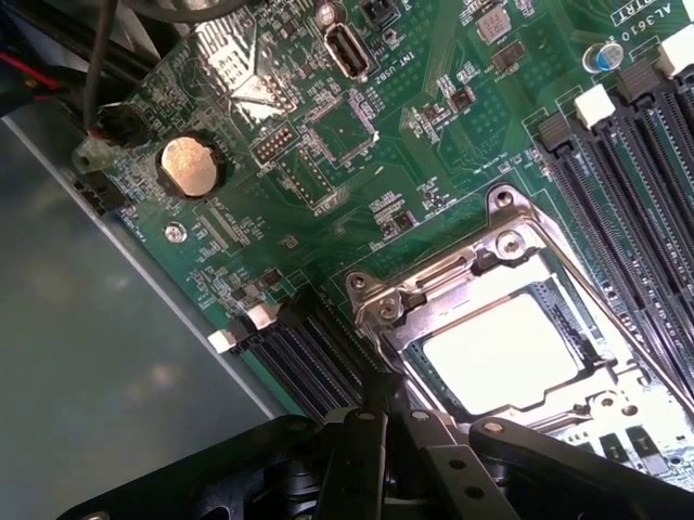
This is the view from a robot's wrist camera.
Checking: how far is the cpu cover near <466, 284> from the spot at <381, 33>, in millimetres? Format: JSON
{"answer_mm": 79}

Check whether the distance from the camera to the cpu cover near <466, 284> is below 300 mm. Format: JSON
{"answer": true}

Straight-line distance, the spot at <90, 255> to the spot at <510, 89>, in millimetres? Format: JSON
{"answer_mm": 154}

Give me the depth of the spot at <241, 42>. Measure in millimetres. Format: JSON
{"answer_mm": 127}

